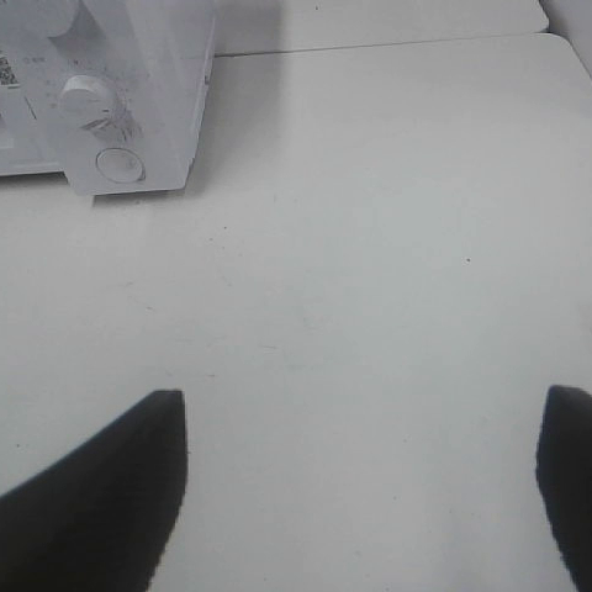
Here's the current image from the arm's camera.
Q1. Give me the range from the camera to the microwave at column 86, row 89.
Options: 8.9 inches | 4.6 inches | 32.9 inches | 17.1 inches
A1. 17.1 inches

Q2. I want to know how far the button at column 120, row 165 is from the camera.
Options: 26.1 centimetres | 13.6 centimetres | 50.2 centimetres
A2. 50.2 centimetres

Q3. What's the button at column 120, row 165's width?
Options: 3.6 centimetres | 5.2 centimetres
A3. 3.6 centimetres

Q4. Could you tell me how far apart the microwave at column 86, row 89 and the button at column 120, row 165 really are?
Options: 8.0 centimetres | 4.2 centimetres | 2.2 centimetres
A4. 8.0 centimetres

